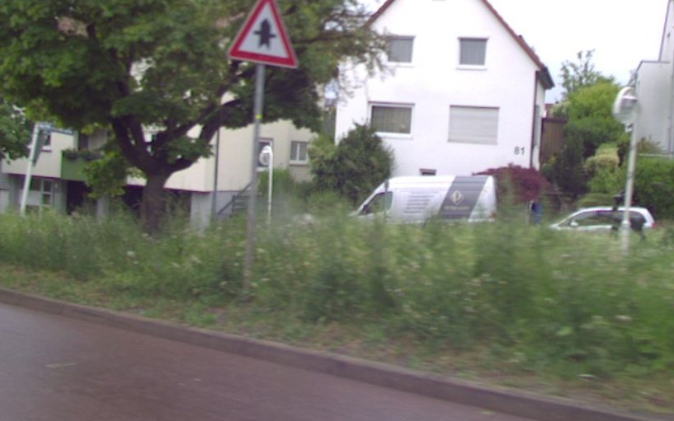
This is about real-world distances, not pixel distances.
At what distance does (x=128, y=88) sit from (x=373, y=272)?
19.6ft

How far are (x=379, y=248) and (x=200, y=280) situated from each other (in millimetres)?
2407

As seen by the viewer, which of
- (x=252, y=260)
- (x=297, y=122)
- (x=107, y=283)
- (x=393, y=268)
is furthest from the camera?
(x=297, y=122)

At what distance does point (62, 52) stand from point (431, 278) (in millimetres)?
6141

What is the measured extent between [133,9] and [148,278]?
3408 millimetres

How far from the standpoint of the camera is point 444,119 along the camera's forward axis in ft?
109

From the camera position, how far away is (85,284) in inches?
397

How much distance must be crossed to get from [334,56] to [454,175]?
23381 millimetres

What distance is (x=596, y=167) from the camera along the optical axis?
33.6 m

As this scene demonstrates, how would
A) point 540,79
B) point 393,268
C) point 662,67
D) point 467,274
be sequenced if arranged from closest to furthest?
point 467,274 < point 393,268 < point 540,79 < point 662,67

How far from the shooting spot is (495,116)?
32618 millimetres

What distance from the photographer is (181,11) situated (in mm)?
9649

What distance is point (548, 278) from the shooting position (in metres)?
6.29

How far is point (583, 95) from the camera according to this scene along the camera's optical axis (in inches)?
1662

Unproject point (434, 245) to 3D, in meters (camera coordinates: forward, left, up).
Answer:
(7.59, -0.91, -0.32)

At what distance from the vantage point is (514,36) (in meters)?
31.9

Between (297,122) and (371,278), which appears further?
(297,122)

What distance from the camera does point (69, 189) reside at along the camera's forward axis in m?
40.4

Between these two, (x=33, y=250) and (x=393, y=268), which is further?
(x=33, y=250)

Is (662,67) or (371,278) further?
(662,67)

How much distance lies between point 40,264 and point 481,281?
7474mm

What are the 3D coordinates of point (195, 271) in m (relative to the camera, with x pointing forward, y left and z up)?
(8.69, 1.46, -0.61)

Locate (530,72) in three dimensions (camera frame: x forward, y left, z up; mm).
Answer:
(32060, -7701, 5334)
